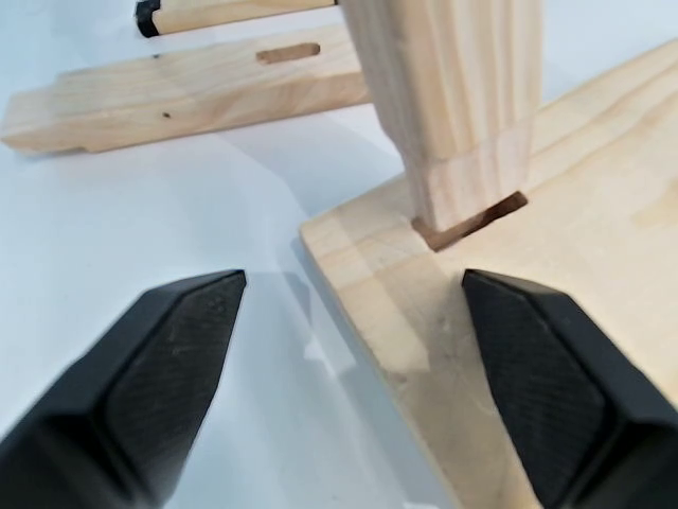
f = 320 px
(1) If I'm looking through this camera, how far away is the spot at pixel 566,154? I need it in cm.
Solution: Its depth is about 11.5 centimetres.
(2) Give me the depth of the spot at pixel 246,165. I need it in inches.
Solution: The depth is 5.6 inches.
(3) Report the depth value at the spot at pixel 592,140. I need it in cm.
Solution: 11.7 centimetres or so.
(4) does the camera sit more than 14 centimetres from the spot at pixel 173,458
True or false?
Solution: false
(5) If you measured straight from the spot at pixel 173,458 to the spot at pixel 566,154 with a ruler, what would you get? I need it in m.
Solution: Somewhere around 0.148 metres.
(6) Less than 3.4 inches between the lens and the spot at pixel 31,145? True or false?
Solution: false
